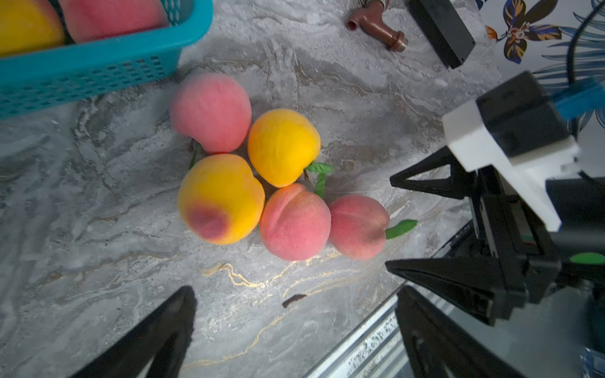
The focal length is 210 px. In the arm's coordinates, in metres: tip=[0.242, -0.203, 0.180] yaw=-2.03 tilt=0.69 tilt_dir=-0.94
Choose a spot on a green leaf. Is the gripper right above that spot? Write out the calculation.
Green leaf: pixel (406, 225)
Spot straight below the gripper: (247, 242)
Error right in the image: about 0.167 m
Error up in the image: about 0.020 m
Image right, in the arm's axes = (cos(yaw), sin(yaw)) = (cos(-2.03), sin(-2.03)) = (-0.443, -0.896)
Image up, in the arm's axes = (-sin(yaw), cos(yaw)) = (0.896, -0.443)
Move = error right * image right + error up * image up = 0.167 * (-0.443, -0.896) + 0.020 * (0.896, -0.443) = (-0.056, -0.158) m
Goal = tip + move = (0.242, -0.203) + (-0.056, -0.158) = (0.186, -0.361) m
Distance to move = sqrt((-0.056)^2 + (-0.158)^2) = 0.168 m
Lined up (within 0.02 m)? 0.168 >= 0.02, so no
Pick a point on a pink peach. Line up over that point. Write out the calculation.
Pink peach: pixel (295, 219)
Spot straight below the gripper: (247, 242)
Error right in the image: about 0.035 m
Error up in the image: about 0.028 m
Image right, in the arm's axes = (cos(yaw), sin(yaw)) = (cos(-2.03), sin(-2.03)) = (-0.443, -0.896)
Image up, in the arm's axes = (-sin(yaw), cos(yaw)) = (0.896, -0.443)
Move = error right * image right + error up * image up = 0.035 * (-0.443, -0.896) + 0.028 * (0.896, -0.443) = (0.010, -0.044) m
Goal = tip + move = (0.242, -0.203) + (0.010, -0.044) = (0.252, -0.247) m
Distance to move = sqrt(0.010^2 + (-0.044)^2) = 0.045 m
Lined up before the move (within 0.02 m)? 0.045 >= 0.02, so no
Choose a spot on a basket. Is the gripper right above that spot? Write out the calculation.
Basket: pixel (49, 77)
Spot straight below the gripper: (247, 242)
Error right in the image: about -0.131 m
Error up in the image: about 0.108 m
Image right, in the arm's axes = (cos(yaw), sin(yaw)) = (cos(-2.03), sin(-2.03)) = (-0.443, -0.896)
Image up, in the arm's axes = (-sin(yaw), cos(yaw)) = (0.896, -0.443)
Move = error right * image right + error up * image up = -0.131 * (-0.443, -0.896) + 0.108 * (0.896, -0.443) = (0.155, 0.070) m
Goal = tip + move = (0.242, -0.203) + (0.155, 0.070) = (0.397, -0.133) m
Distance to move = sqrt(0.155^2 + 0.070^2) = 0.170 m
Lined up (within 0.02 m)? 0.170 >= 0.02, so no
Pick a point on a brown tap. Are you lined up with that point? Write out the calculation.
Brown tap: pixel (366, 17)
Spot straight below the gripper: (247, 242)
Error right in the image: about 0.164 m
Error up in the image: about 0.305 m
Image right, in the arm's axes = (cos(yaw), sin(yaw)) = (cos(-2.03), sin(-2.03)) = (-0.443, -0.896)
Image up, in the arm's axes = (-sin(yaw), cos(yaw)) = (0.896, -0.443)
Move = error right * image right + error up * image up = 0.164 * (-0.443, -0.896) + 0.305 * (0.896, -0.443) = (0.201, -0.282) m
Goal = tip + move = (0.242, -0.203) + (0.201, -0.282) = (0.443, -0.485) m
Distance to move = sqrt(0.201^2 + (-0.282)^2) = 0.346 m
Lined up (within 0.02 m)? 0.346 >= 0.02, so no
